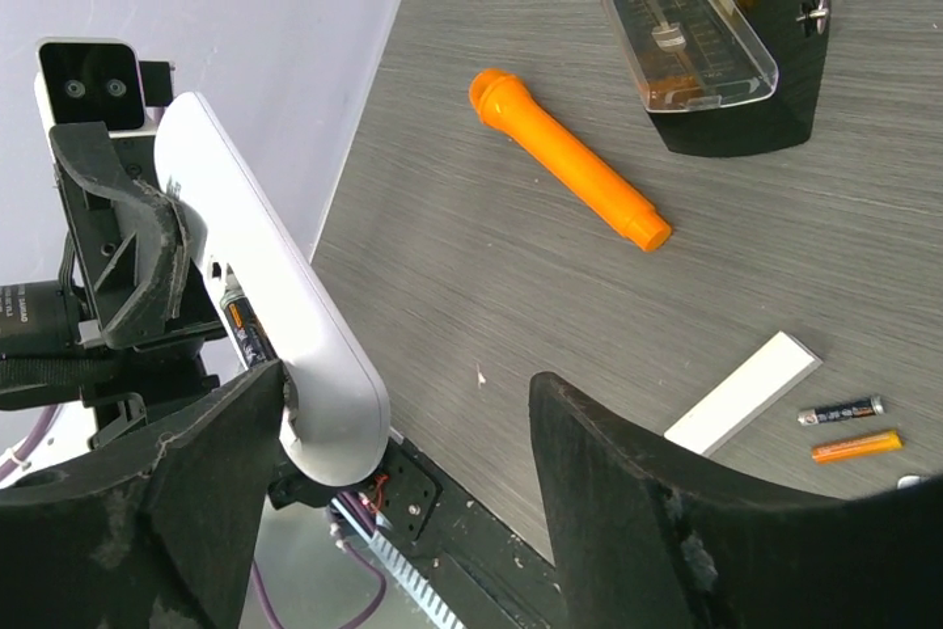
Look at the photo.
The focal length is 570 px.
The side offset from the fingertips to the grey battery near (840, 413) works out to 25 centimetres to the right.
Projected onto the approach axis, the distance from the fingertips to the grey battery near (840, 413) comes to 9 centimetres.
